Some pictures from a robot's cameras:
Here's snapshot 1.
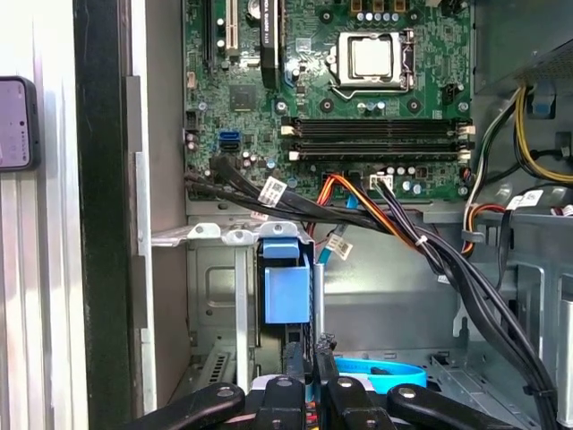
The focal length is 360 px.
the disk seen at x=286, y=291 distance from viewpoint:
165mm
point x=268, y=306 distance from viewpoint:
164mm
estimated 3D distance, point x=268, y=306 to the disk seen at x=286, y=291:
11mm
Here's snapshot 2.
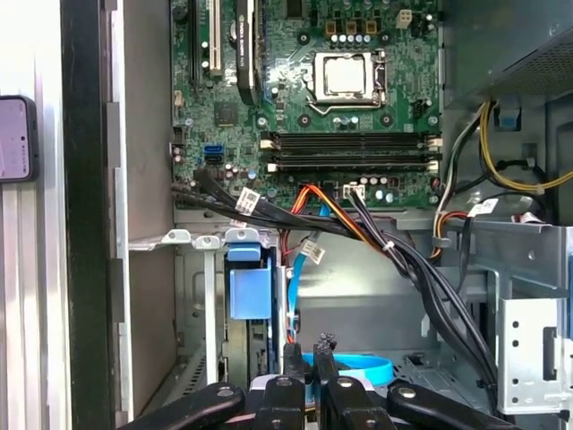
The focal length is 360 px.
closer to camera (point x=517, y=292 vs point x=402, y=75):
Point x=517, y=292
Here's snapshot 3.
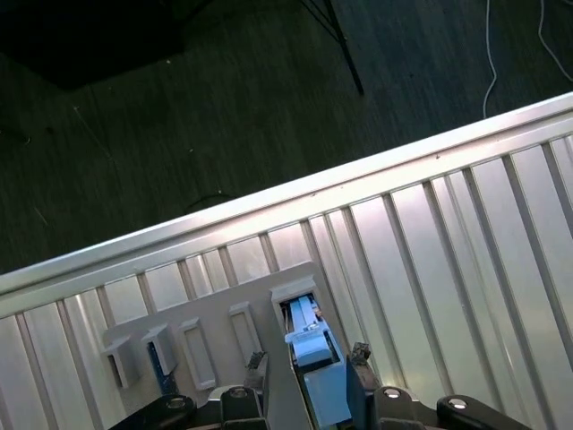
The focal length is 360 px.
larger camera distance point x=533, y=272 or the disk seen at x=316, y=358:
Point x=533, y=272
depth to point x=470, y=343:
326mm
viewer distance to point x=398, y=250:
328mm
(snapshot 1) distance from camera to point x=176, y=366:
262mm
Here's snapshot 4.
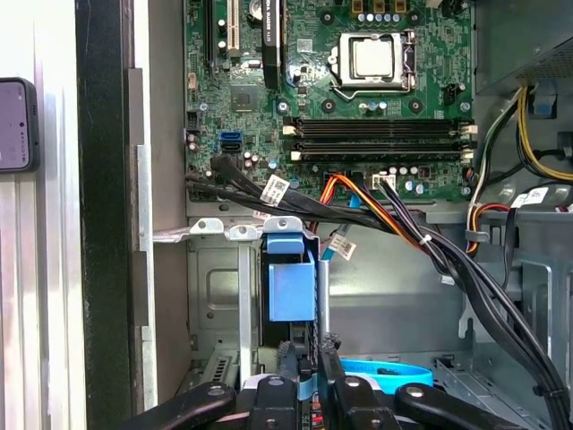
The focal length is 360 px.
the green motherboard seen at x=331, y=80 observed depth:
298mm
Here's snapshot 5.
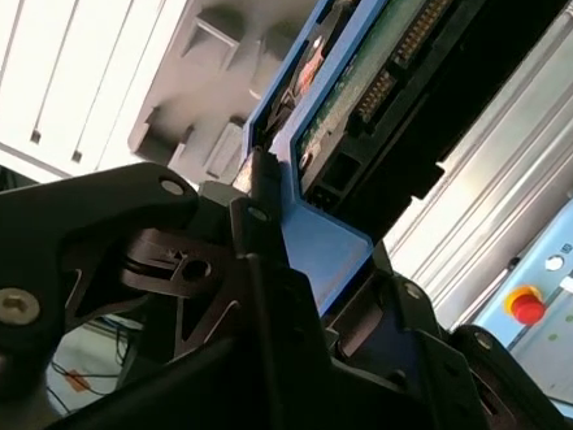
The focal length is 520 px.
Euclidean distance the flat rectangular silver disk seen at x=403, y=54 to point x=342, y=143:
25mm
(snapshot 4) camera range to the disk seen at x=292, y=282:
158mm
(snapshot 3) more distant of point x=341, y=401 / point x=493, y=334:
Point x=493, y=334
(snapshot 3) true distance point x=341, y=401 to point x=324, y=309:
151mm
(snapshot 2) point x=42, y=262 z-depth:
338mm
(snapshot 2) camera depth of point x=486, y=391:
213mm
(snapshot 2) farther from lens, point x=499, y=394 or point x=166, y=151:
Point x=166, y=151
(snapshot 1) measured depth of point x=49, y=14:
307mm
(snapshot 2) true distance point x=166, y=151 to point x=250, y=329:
183mm
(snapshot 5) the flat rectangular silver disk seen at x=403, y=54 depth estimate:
122mm
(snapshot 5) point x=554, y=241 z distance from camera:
481mm
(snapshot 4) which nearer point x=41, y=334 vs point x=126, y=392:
Point x=126, y=392
